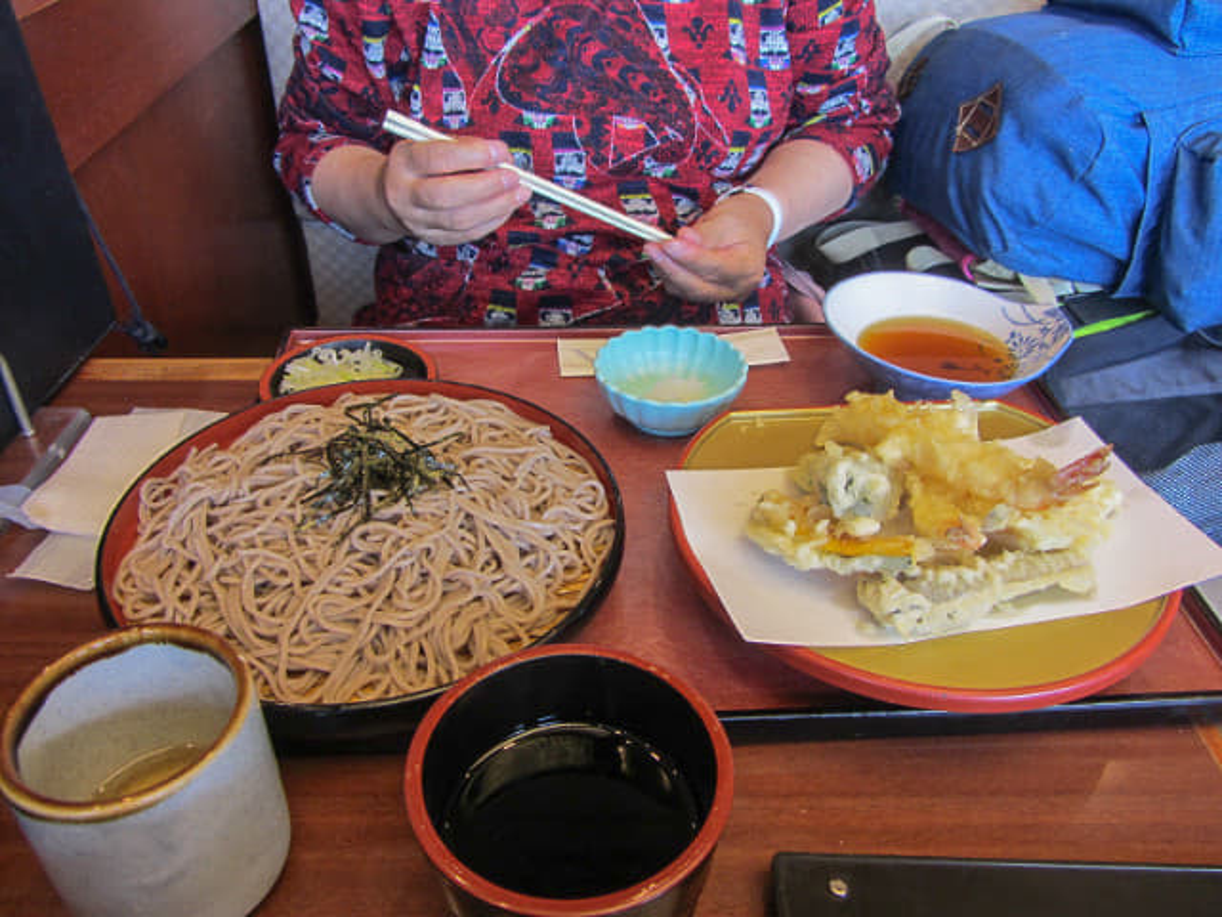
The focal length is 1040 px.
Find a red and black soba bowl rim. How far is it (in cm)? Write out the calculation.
Location: (388, 709)
Endpoints: (98, 595), (621, 526)
Span in pixels = √((621 - 98)² + (595 - 526)²) = 528 px
Actual span ≈ 21.7 cm
Depth = focal length · actual span / span in pixels = 1040 · 21.7 / 528 = 42.7 cm
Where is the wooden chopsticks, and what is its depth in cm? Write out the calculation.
Location: (535, 184)
Endpoints: (386, 115), (669, 237)
Span in pixels = √((669 - 386)² + (237 - 115)²) = 308 px
Actual span ≈ 19.5 cm
Depth = focal length · actual span / span in pixels = 1040 · 19.5 / 308 = 65.8 cm
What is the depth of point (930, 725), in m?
0.462
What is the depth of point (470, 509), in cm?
52.9
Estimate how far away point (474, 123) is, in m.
0.772
